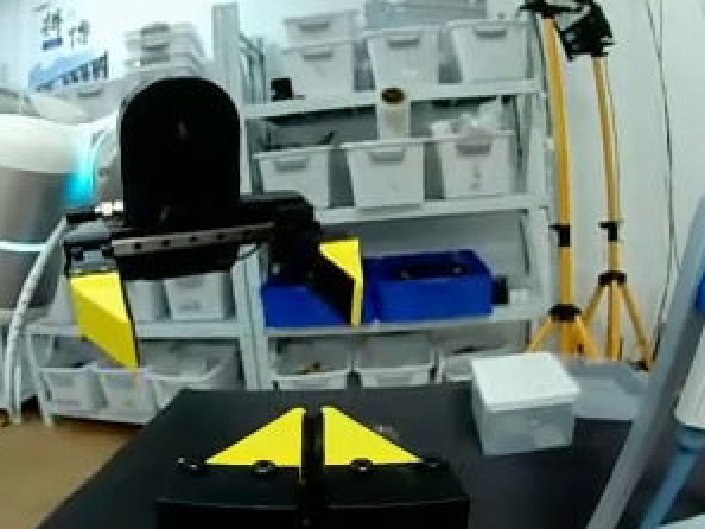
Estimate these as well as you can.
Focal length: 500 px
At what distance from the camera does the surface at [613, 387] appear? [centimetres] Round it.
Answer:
54 cm
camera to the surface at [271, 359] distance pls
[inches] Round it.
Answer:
78 in
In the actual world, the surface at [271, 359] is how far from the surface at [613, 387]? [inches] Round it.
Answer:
62 in
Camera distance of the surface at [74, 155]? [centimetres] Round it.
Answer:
36 cm
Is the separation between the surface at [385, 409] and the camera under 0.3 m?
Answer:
No
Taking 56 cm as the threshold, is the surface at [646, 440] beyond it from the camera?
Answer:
No
